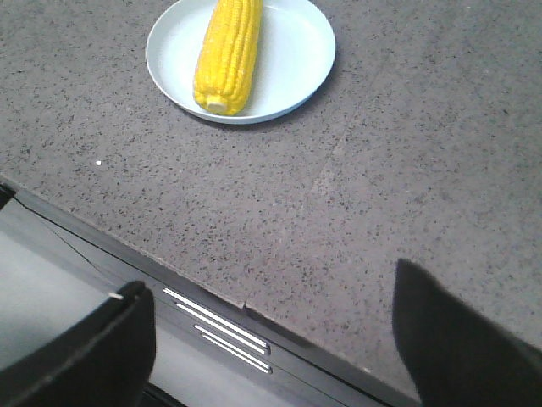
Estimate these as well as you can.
Input: Along the gripper's own up/down axis, how far is the corn at (223, 78) from the gripper's pointing line?
Output: Seen from the wrist camera, the corn at (223, 78) sits off the gripper axis vertically, at 3.8 cm up.
Input: Does the plate at (296, 47) lie on the left-hand or right-hand side of the gripper?
Output: From the hand's current position, the plate at (296, 47) is to the right.
Input: Say whether I should move up or down, in my camera's view, to point at the plate at (296, 47).
Output: In the gripper's camera frame, the direction toward the plate at (296, 47) is up.
Input: The plate at (296, 47): still ahead of the fingertips after they advance 72 cm in the direction they face?
Output: No
Input: the depth at the corn at (223, 78)?
Output: The range from the camera to the corn at (223, 78) is 35.6 cm.
